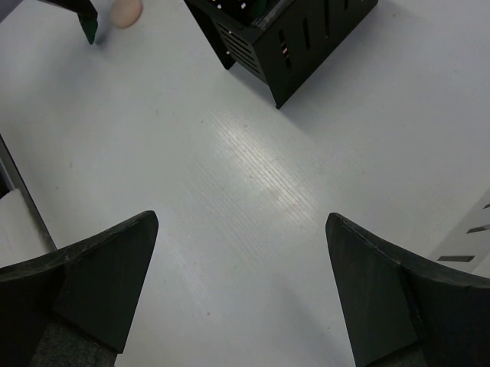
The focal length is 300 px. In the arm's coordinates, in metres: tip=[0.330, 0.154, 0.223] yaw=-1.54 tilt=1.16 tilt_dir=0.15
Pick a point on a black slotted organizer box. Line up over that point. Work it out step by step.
Black slotted organizer box: at (279, 40)
Where the gripper would land: (293, 245)
Gap right in the picture ≈ 0.007 m (measured in the arm's xy plane; from this camera angle, the point appears left of the landing spot)
Gap up in the picture ≈ 0.191 m
Picture right, in the arm's axes = (cos(yaw), sin(yaw)) = (cos(-1.54), sin(-1.54)) = (0.031, -1.000)
Picture up, in the arm's axes = (-sin(yaw), cos(yaw)) = (1.000, 0.031)
Move = gap right · picture right + gap up · picture up = 0.007 · (0.031, -1.000) + 0.191 · (1.000, 0.031) = (0.191, -0.001) m
New position = tip + move = (0.330, 0.154) + (0.191, -0.001) = (0.521, 0.153) m
Distance to move = √(0.191² + (-0.001)²) = 0.191 m
Lined up before moving (within 0.02 m)? 0.191 ≥ 0.02, so no
